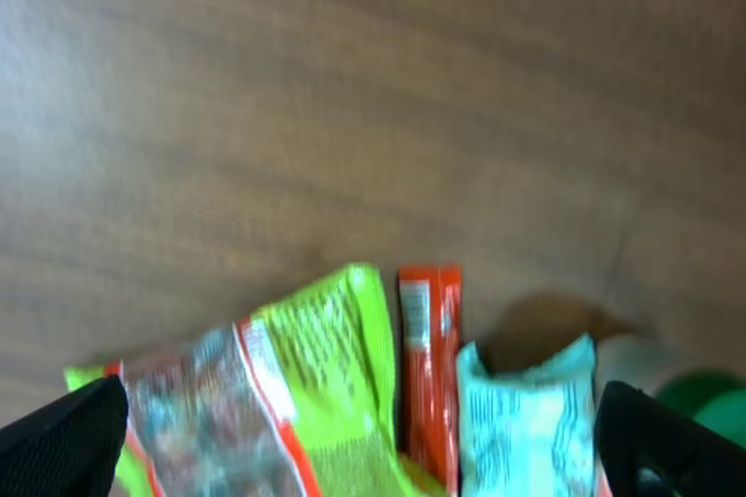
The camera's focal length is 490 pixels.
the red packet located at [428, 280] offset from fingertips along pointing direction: 0.160 m.
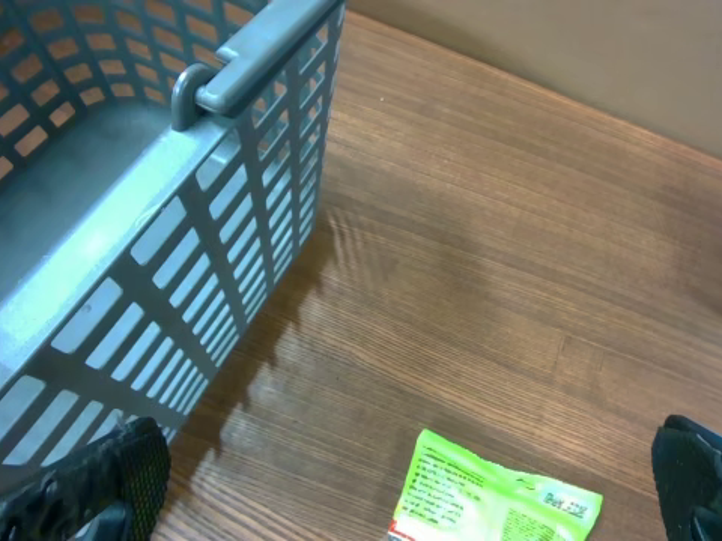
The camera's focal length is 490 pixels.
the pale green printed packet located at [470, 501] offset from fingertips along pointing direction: 0.166 m.
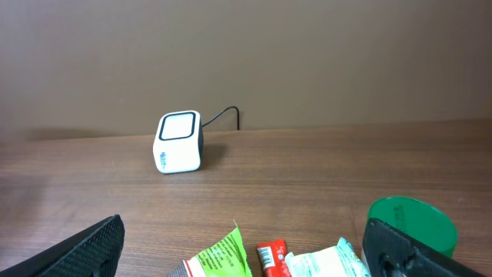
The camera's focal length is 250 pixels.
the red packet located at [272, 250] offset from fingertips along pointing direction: 0.145 m.
